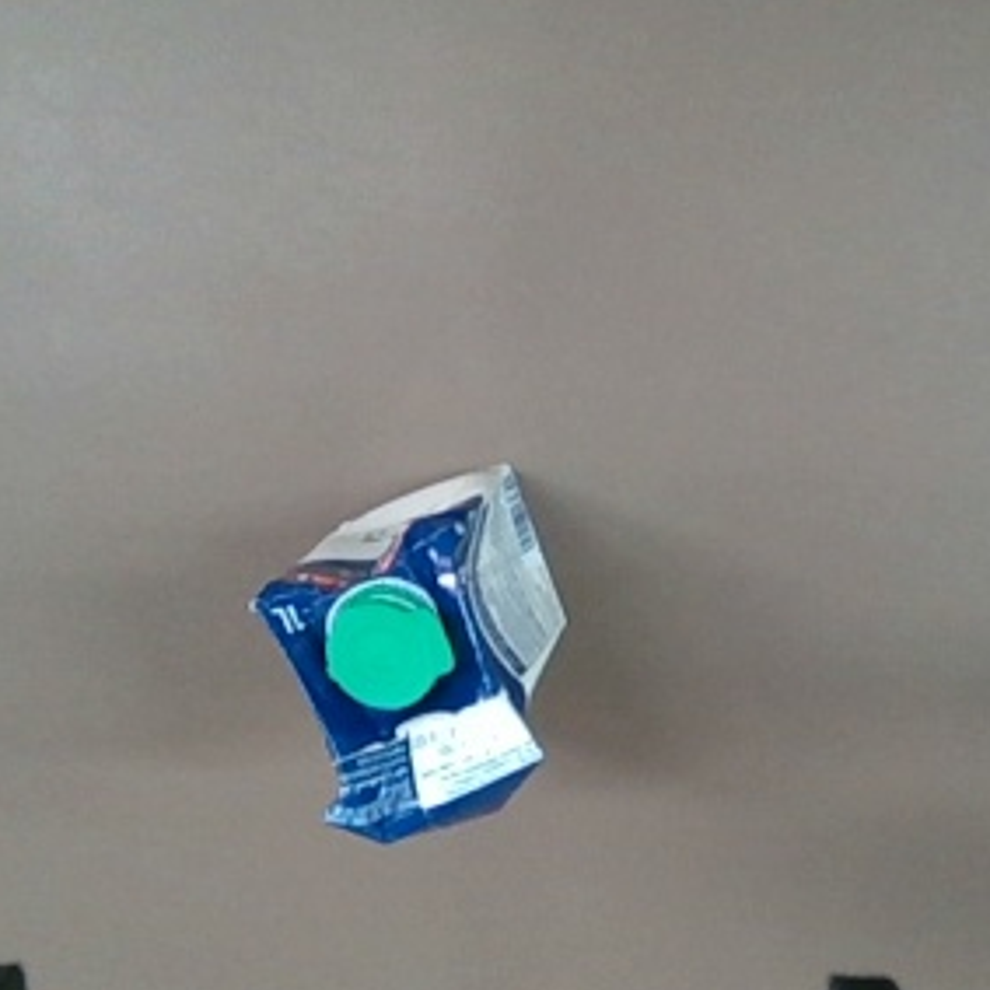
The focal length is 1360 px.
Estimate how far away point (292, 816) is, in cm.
56.6
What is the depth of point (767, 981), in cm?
56.6
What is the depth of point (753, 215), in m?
0.530
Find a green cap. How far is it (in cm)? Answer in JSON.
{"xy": [386, 631], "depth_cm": 35.1}
